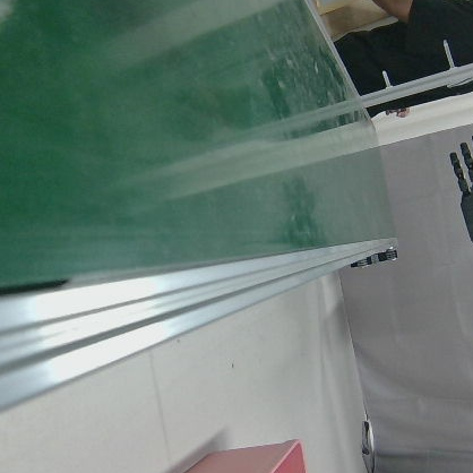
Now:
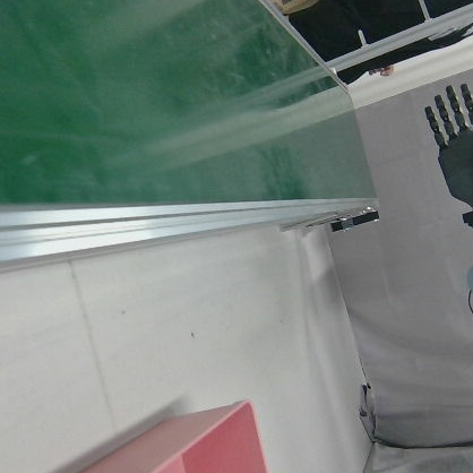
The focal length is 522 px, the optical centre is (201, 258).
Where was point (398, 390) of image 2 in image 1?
[399, 430]
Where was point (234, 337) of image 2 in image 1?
[266, 370]
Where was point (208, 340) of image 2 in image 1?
[245, 372]
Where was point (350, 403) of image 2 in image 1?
[354, 440]
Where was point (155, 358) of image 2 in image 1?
[203, 389]
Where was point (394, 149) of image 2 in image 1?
[411, 191]
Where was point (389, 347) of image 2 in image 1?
[393, 386]
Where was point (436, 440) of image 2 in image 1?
out of view
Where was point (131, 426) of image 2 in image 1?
[183, 458]
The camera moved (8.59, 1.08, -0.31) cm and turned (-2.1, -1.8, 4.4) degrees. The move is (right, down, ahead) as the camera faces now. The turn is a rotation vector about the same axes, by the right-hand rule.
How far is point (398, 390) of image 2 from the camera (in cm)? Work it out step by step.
In image 1: (399, 430)
Lens distortion: small
Without the rotation = (399, 430) rotated by (2.1, 1.8, -4.4) degrees = (428, 395)
Parallax in x = 428 - 398 = 30 px
Pixels from centre = 428 - 201 = 227 px
Depth = (focal length · move right - pixels from centre · move ahead) / parallax = (522 · 8.59 - 227 · (-0.31)) / 30 = (4483.98 - (-70.37)) / 30 = 4554.35 / 30 = 151.8 cm
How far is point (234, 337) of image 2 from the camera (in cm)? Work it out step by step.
In image 1: (266, 370)
Lens distortion: small
Without the rotation = (266, 370) rotated by (2.1, 1.8, -4.4) degrees = (290, 345)
Parallax in x = 290 - 234 = 56 px
Pixels from centre = 290 - 201 = 89 px
Depth = (focal length · move right - pixels from centre · move ahead) / parallax = (522 · 8.59 - 89 · (-0.31)) / 56 = (4483.98 - (-27.59)) / 56 = 4511.57 / 56 = 80.6 cm
